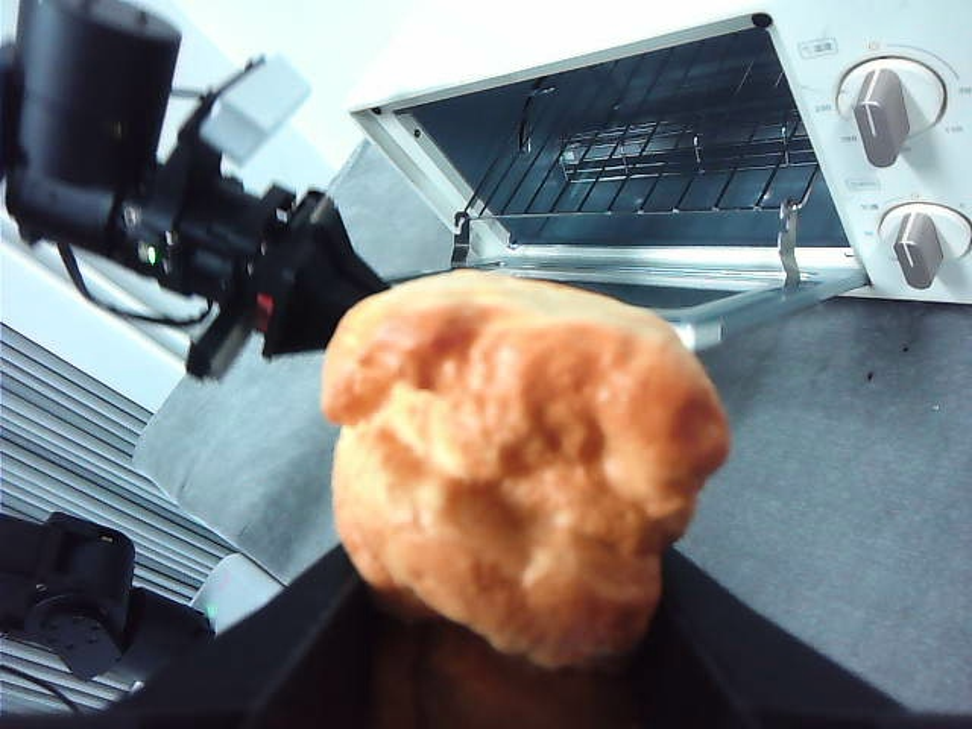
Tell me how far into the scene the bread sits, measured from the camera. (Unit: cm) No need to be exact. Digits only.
8
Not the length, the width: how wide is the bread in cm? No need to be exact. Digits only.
5
